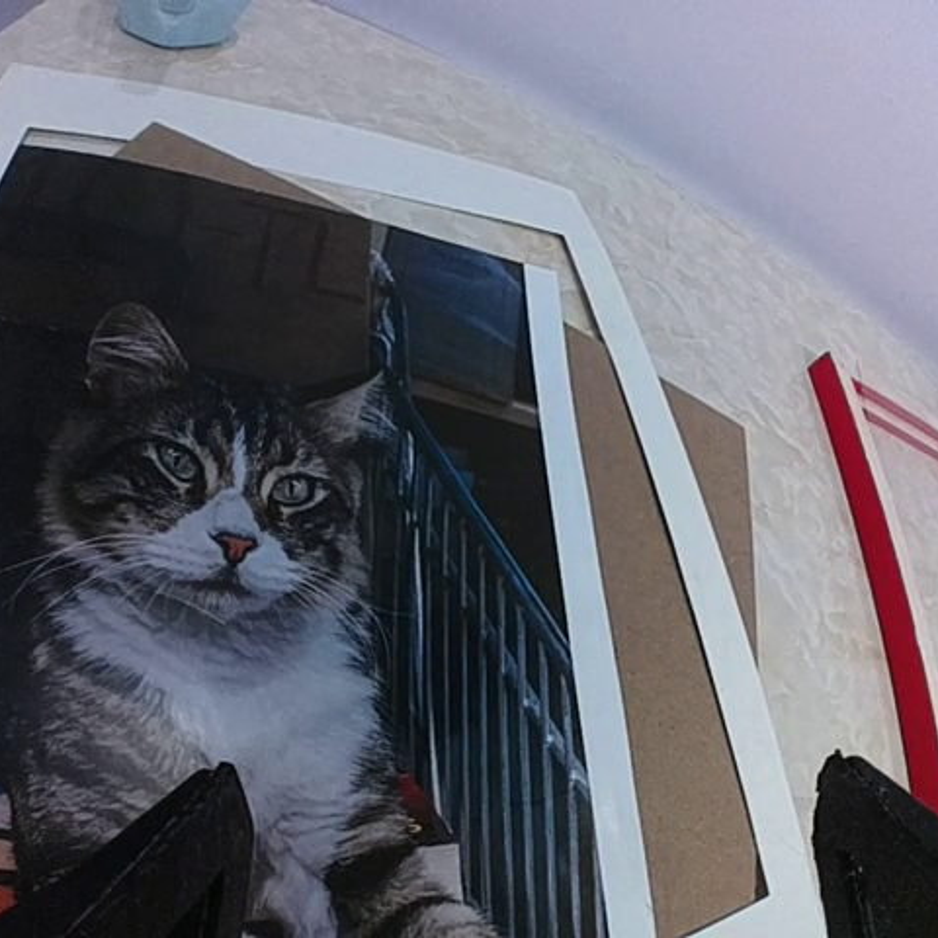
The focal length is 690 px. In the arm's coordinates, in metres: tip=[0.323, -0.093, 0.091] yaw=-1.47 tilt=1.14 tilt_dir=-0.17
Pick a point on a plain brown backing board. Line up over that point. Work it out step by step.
Plain brown backing board: at (694, 811)
Going straight down, the gripper lands at: (366, 841)
Gap right in the image ≈ 0.109 m
Gap up in the image ≈ 0.011 m
Image right, in the arm's axes = (cos(yaw), sin(yaw)) = (cos(-1.47), sin(-1.47)) = (0.101, -0.995)
Image up, in the arm's axes = (-sin(yaw), cos(yaw)) = (0.995, 0.101)
Move = gap right · image right + gap up · image up = 0.109 · (0.101, -0.995) + 0.011 · (0.995, 0.101) = (0.022, -0.107) m
Target = tip + move = (0.323, -0.093) + (0.022, -0.107) = (0.345, -0.200) m
Distance to move = √(0.022² + (-0.107)²) = 0.109 m
Lined up before the move (within 0.02 m)? 0.109 ≥ 0.02, so no
